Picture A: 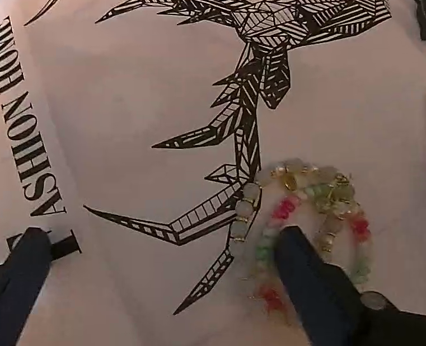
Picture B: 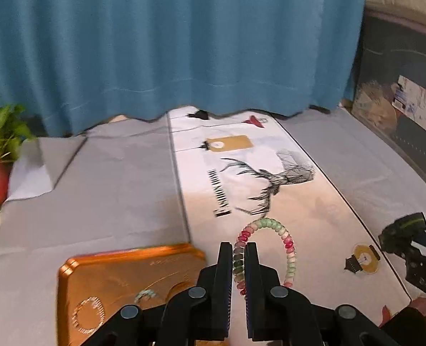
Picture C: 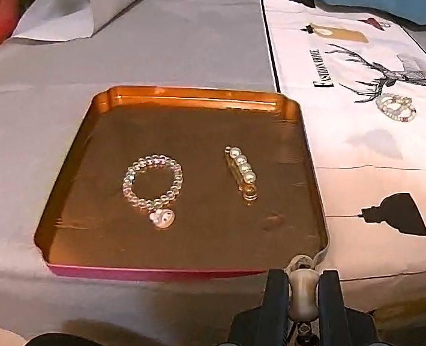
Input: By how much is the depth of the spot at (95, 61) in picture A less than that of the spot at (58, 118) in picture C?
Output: 303 millimetres
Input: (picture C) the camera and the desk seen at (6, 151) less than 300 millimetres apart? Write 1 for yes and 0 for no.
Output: 0
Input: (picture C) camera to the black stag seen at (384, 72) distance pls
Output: 542 millimetres
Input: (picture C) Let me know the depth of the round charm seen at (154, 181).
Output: 364 millimetres
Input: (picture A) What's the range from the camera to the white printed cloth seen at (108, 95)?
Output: 137 millimetres
